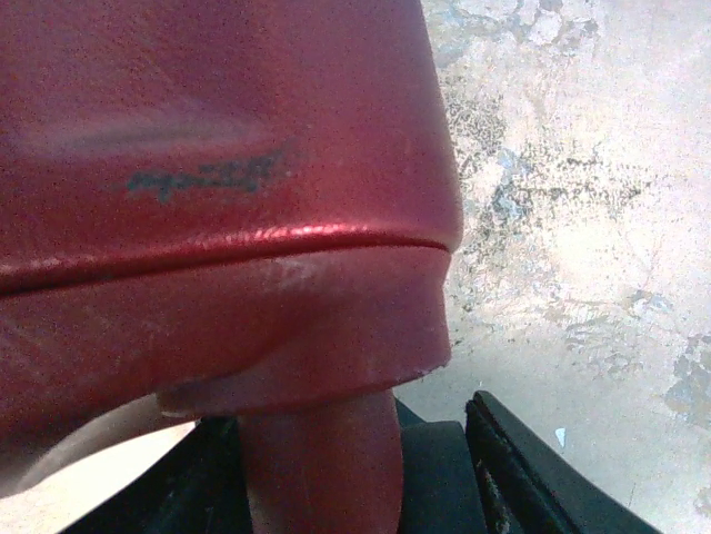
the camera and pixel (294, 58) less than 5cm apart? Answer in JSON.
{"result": false}
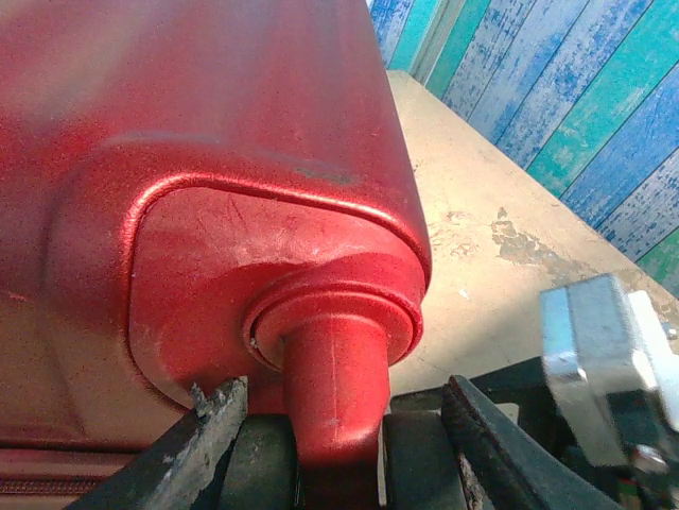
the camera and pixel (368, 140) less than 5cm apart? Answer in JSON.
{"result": false}
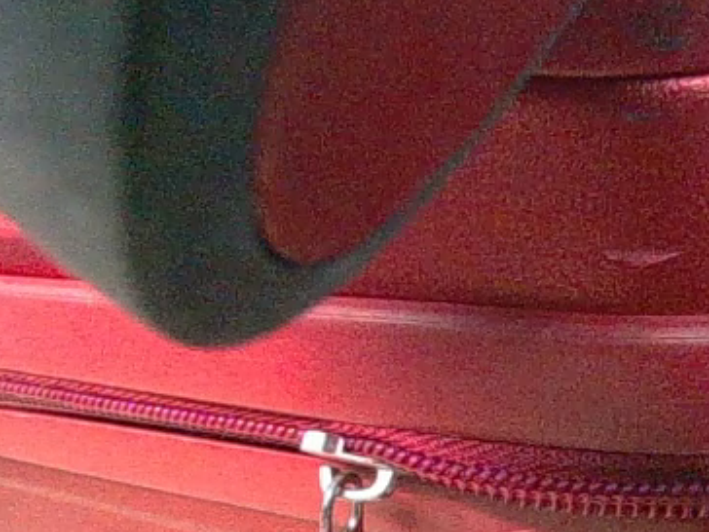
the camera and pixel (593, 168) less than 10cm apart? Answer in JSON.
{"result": true}
